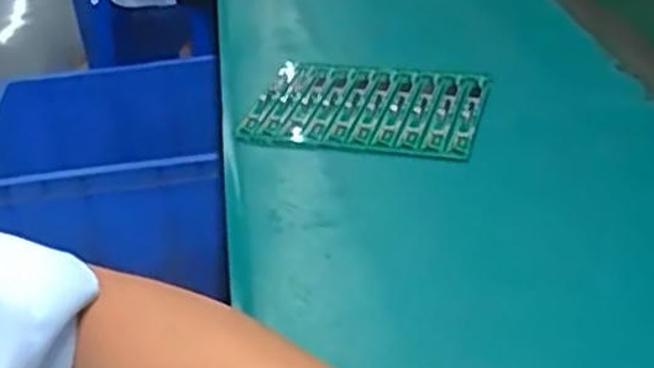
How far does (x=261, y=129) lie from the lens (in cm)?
61.2

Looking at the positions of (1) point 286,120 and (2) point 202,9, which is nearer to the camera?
(1) point 286,120

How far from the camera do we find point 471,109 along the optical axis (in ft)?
1.966

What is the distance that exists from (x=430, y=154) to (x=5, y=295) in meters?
0.328

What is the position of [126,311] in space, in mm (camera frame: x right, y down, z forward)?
(-78, 49, 329)

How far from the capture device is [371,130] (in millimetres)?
587

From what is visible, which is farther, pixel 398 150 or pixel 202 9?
pixel 202 9

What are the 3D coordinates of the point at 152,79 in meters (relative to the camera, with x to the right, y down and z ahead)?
(-0.348, -0.208, 1.666)

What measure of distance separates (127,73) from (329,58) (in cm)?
106.4

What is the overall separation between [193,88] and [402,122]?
110.3cm

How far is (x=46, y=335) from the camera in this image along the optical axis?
1.002 feet

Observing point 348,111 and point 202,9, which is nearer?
point 348,111

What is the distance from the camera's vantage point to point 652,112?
1.940ft

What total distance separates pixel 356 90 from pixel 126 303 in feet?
1.097

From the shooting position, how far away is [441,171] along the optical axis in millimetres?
563

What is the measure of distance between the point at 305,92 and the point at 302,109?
0.017 metres

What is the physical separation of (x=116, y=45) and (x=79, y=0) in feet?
0.579

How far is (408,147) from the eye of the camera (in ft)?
1.883

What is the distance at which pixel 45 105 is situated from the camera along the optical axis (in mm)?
1601

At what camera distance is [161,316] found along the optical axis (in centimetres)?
32.5

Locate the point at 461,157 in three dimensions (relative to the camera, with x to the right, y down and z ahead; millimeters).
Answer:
(87, -18, 562)
